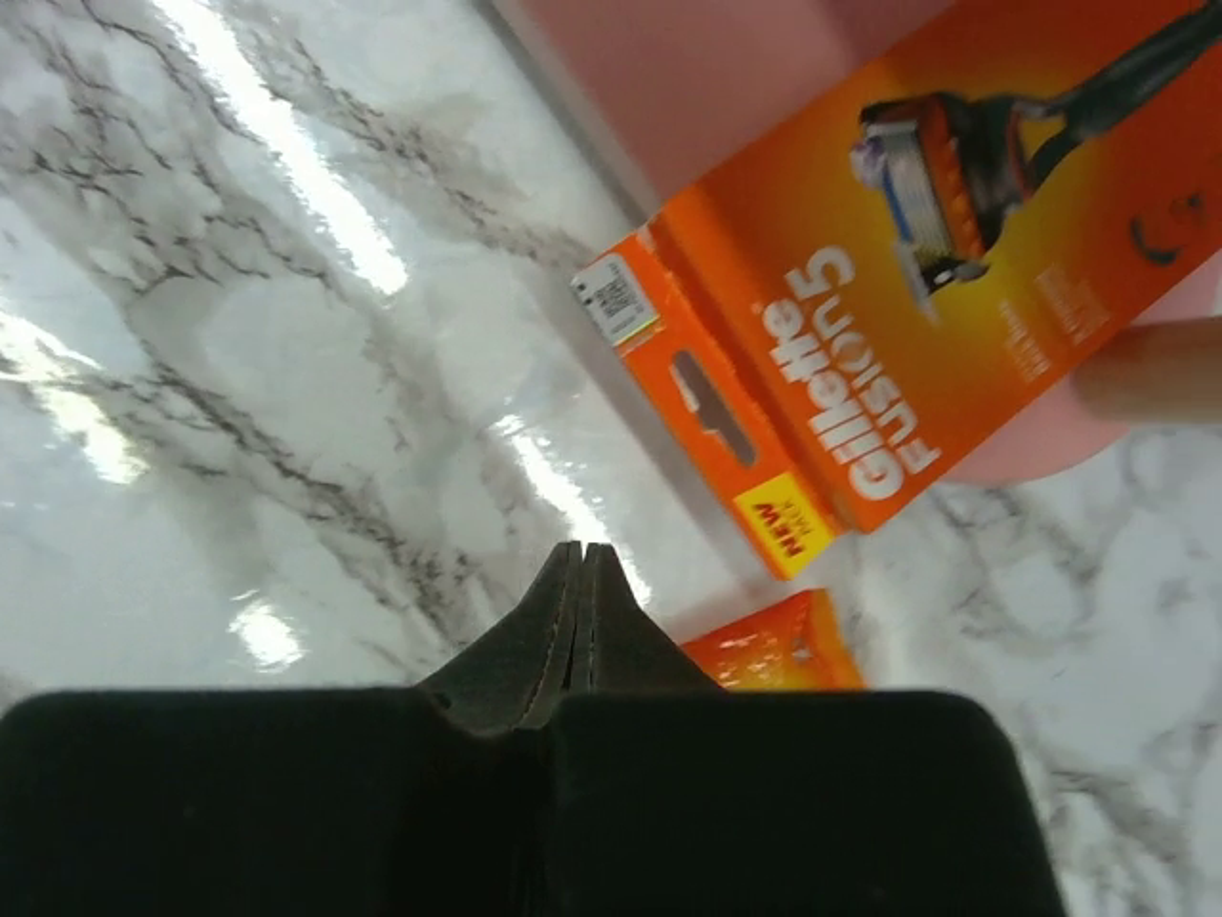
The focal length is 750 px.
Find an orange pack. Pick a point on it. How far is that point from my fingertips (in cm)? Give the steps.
Where the fingertips would meet: at (585, 562), depth ≈ 14.9 cm
Orange pack: at (837, 310), depth ≈ 19.2 cm
Forward = object depth − fingertip depth = 19.2 − 14.9 = 4.3 cm
Right of the fingertips ≈ 6.3 cm
Down from the fingertips ≈ -5.9 cm
Distance = √(forward² + right² + down²) = √(4.3² + 6.3² + (-5.9)²) = 9.6 cm
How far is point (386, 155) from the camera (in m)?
0.216
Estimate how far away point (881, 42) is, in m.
0.212
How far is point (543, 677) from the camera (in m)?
0.083
